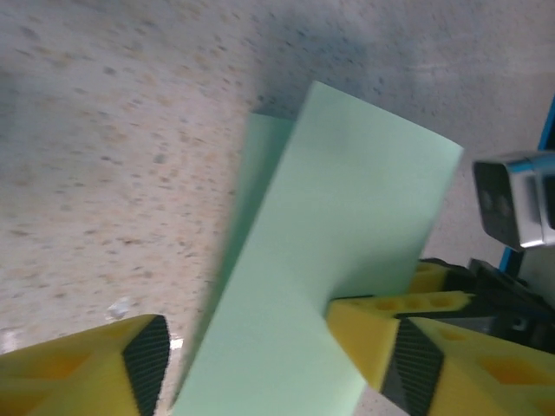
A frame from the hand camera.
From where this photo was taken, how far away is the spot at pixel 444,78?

0.303 meters

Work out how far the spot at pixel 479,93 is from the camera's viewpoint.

0.363 meters

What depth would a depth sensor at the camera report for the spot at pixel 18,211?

0.120 meters

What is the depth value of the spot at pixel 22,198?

0.119 meters

